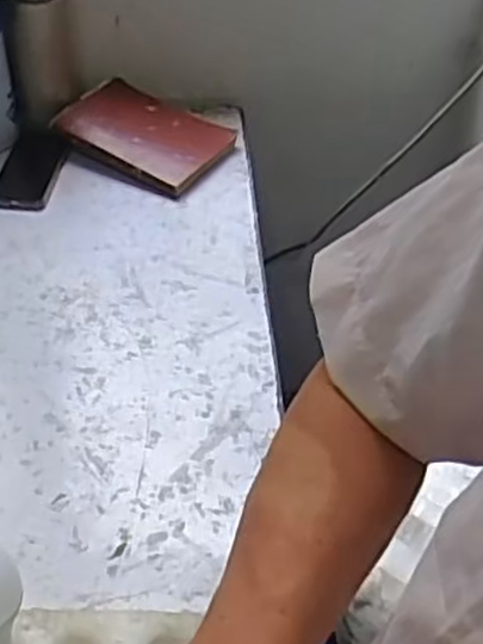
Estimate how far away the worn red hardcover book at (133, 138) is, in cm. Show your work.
Edges: (69, 104), (216, 167)
Real size ~ 21.4 cm
Size in pixels = sqrt((216 - 69)**2 + (167 - 104)**2) = 160 px
Focal length ~ 840 px
Depth = focal length * real size / size in pixels = 840 * 21.4 / 160 = 112.3 cm
